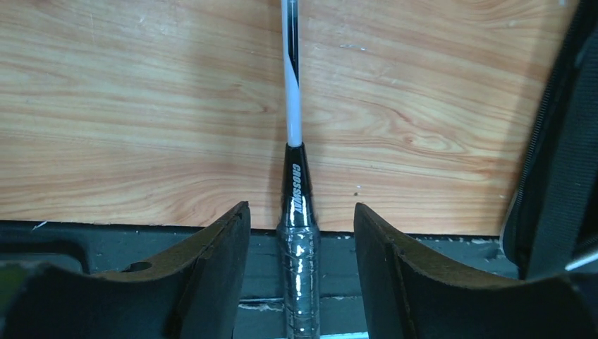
distance from fingertips to the black webbing strap at pixel column 574, row 169 ... 17.8 cm
tool tip to the bag at pixel column 548, row 238 along axis ... 1.8 cm
lateral move to align with the bag at pixel column 548, row 238 ... right by 17.5 cm
